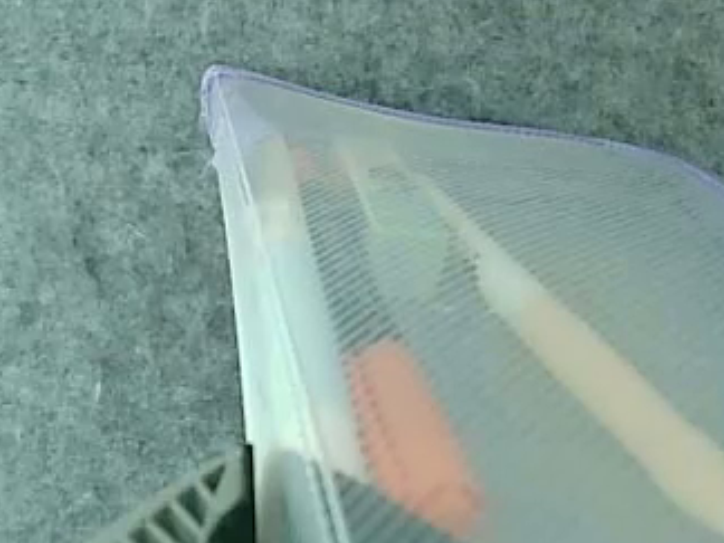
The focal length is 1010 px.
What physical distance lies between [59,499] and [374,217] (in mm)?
110

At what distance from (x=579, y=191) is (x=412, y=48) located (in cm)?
6.1

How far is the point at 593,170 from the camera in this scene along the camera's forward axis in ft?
0.863

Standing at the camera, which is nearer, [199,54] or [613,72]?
[199,54]

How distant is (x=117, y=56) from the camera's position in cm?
25.9

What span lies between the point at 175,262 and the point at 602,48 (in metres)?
0.132

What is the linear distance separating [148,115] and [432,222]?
0.277 feet

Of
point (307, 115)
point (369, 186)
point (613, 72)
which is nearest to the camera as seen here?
point (369, 186)

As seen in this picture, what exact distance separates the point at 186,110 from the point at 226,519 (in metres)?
0.162

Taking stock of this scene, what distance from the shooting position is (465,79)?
0.277m

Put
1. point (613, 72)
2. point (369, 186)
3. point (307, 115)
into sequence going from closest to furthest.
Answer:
point (369, 186) < point (307, 115) < point (613, 72)

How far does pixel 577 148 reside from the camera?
0.907ft

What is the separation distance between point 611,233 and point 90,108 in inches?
5.24

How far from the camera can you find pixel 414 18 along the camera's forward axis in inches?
10.82

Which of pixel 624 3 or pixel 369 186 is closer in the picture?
pixel 369 186

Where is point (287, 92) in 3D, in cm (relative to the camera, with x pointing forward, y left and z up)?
(26.4, 2.0, 4.6)

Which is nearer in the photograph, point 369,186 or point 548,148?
point 369,186

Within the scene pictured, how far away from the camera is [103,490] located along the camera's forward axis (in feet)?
0.827

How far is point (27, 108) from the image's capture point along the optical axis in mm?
253

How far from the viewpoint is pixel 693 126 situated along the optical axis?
0.289 meters

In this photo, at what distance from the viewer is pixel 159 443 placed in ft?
0.838

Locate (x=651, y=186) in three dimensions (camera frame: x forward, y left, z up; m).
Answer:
(0.267, -0.075, 0.022)

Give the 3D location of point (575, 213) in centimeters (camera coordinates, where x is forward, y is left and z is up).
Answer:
(24.5, -5.1, 1.4)
